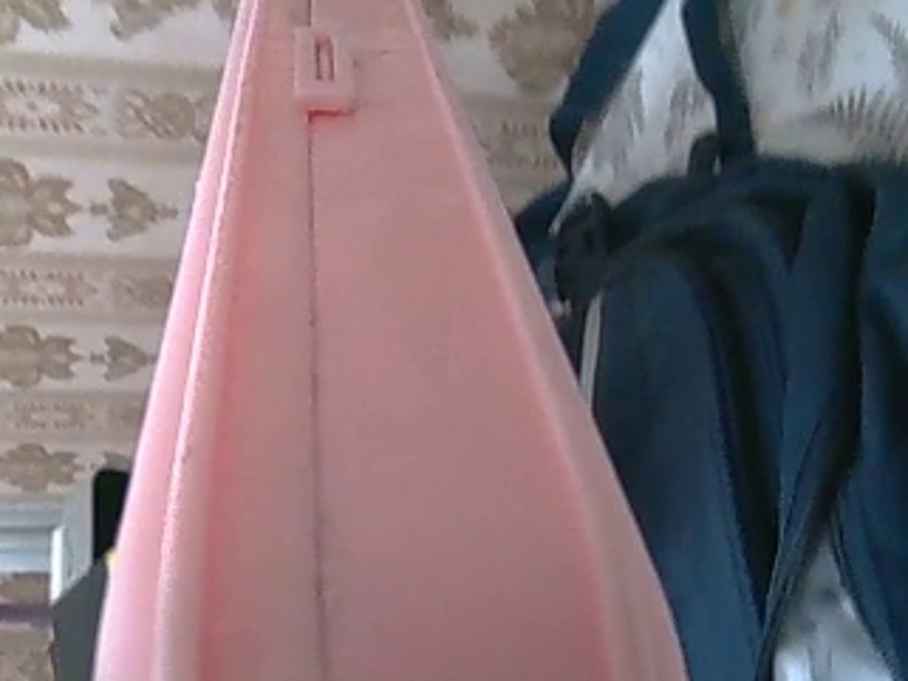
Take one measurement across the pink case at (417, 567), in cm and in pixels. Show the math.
Real size ≈ 3.1 cm
Opposite edges: (114, 567), (649, 567)
Apparent size = 649 - 114 = 535 px
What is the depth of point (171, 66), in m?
0.543
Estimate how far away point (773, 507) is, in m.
0.310
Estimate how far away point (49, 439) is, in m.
0.824
